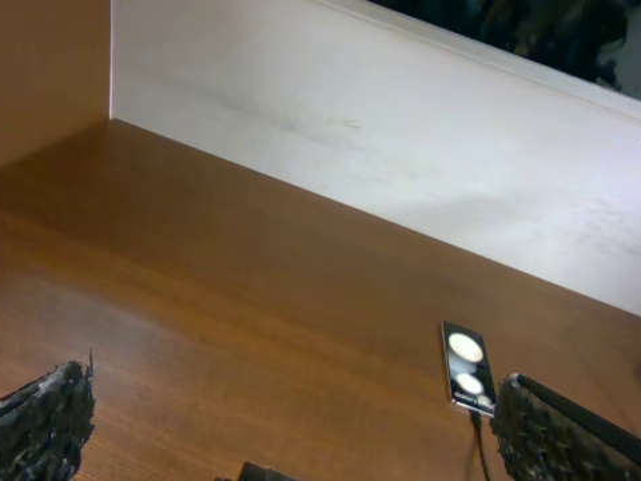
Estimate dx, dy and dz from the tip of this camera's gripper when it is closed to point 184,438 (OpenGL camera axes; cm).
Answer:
(-13.1, -16.5, -33.2)

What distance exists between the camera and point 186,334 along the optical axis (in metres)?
0.532

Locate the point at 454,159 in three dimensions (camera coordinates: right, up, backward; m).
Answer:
(0.269, 0.162, -0.884)

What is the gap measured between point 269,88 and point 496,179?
0.494 m

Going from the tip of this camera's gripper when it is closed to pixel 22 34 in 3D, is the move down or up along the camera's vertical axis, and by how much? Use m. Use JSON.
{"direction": "up", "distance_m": 0.349}

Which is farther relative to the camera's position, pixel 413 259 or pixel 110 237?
pixel 413 259

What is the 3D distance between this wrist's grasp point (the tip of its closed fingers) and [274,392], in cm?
44.0

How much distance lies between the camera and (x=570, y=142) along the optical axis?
83.5 centimetres

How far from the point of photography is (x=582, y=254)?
941 mm

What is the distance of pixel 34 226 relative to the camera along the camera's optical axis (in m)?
0.596

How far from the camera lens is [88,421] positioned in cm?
9.1

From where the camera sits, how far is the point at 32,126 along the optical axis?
0.722 m

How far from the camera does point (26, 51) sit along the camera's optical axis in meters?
0.656

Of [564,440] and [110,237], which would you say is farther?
[110,237]

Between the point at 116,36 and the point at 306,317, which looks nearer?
the point at 306,317

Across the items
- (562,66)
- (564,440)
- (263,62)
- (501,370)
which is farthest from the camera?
(562,66)

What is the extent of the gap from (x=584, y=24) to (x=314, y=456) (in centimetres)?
96.5

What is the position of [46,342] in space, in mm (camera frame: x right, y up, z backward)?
(-301, -112, -460)

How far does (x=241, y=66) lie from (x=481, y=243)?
63.1 cm

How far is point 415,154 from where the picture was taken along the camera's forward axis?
891 mm

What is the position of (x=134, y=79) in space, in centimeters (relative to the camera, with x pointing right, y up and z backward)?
(-39.5, 34.1, -90.0)

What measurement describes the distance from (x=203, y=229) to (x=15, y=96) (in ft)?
1.184

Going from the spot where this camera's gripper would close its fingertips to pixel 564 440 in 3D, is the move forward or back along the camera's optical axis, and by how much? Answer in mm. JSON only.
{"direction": "back", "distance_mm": 17}

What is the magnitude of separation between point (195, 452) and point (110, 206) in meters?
0.437

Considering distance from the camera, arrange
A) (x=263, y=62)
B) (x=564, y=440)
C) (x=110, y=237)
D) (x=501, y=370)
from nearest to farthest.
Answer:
(x=564, y=440)
(x=110, y=237)
(x=501, y=370)
(x=263, y=62)

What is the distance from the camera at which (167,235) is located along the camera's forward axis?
0.677m

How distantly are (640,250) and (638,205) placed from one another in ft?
0.348
